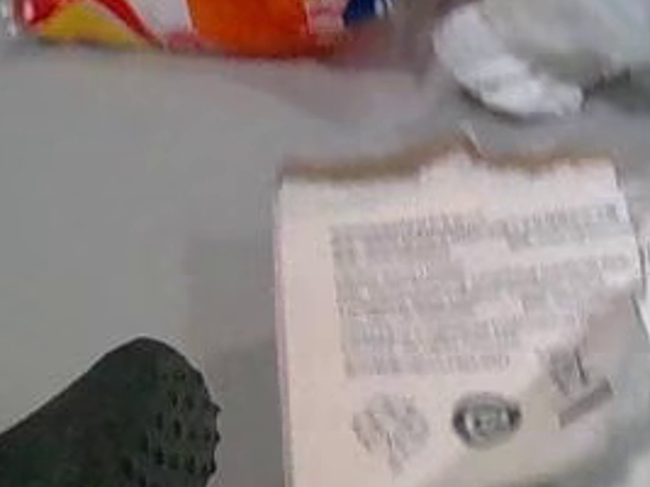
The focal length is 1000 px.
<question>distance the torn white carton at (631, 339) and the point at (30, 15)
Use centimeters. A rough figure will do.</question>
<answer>20</answer>
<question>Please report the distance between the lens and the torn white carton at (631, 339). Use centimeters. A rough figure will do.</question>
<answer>12</answer>
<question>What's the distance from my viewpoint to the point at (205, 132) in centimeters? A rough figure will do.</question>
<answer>22</answer>
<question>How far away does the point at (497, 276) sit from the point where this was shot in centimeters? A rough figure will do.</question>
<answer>13</answer>
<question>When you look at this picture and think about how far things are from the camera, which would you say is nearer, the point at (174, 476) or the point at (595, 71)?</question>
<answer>point at (174, 476)</answer>
